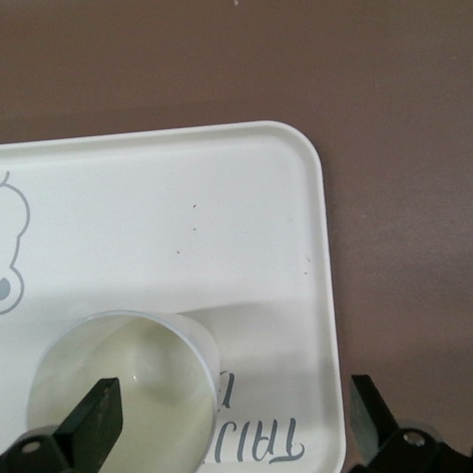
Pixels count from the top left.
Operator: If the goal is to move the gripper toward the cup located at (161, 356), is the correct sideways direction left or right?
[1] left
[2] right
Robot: 1
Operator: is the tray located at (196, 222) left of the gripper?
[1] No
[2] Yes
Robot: 2
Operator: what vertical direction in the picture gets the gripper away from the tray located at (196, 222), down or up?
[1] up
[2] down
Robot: 2
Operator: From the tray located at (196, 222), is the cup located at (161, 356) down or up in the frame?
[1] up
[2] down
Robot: 2
